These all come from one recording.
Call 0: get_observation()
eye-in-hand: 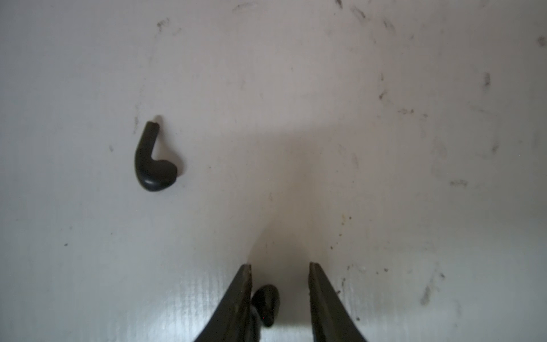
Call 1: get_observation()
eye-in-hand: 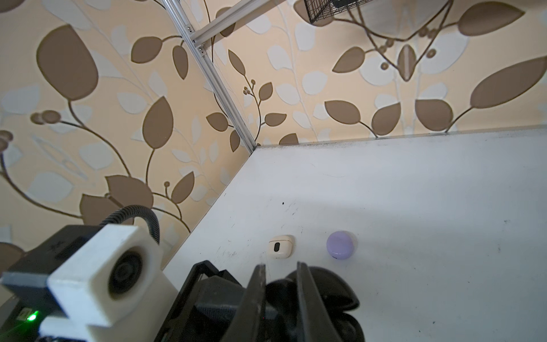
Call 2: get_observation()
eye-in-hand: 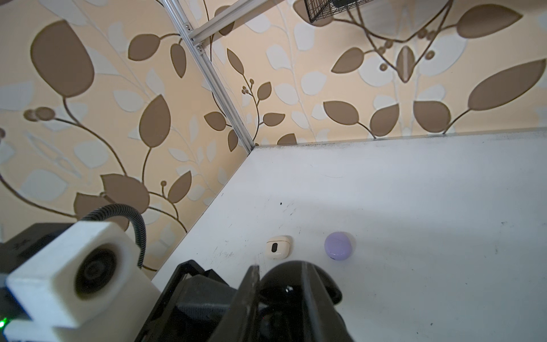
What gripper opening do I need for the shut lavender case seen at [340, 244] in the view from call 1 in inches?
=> It measures about 1.9 inches.
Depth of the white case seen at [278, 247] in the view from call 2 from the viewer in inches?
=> About 15.8 inches from the camera.
